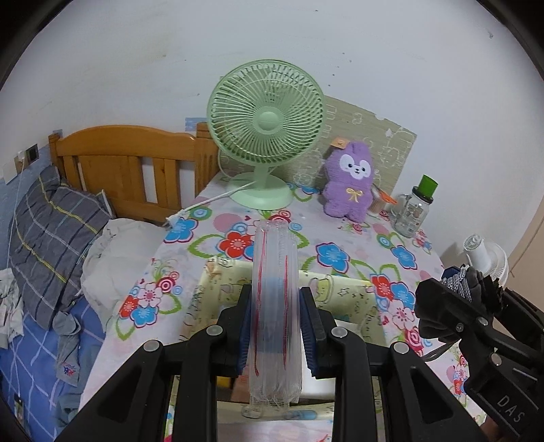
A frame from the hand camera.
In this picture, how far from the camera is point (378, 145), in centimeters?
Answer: 51.9 centimeters.
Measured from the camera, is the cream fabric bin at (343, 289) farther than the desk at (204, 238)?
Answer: No.
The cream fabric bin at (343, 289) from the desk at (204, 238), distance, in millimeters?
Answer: 260 millimeters.
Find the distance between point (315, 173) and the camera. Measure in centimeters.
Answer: 60.2 centimeters.
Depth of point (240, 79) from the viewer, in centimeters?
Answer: 26.8 centimeters.
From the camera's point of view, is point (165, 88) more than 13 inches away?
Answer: Yes.
